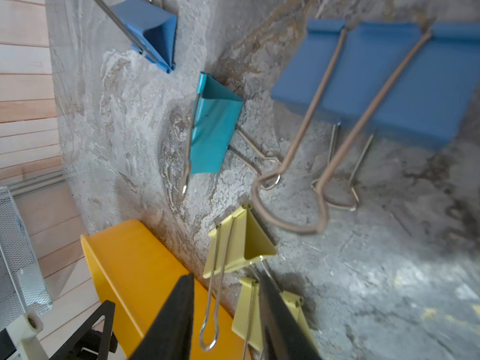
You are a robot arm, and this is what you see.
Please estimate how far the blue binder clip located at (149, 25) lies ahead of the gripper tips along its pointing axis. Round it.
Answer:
Roughly 9 centimetres
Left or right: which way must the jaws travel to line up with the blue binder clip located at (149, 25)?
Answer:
Left
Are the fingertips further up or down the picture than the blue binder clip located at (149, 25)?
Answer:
Down
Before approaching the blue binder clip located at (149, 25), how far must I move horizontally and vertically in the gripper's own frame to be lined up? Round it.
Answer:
Left by 5 centimetres / up by 10 centimetres
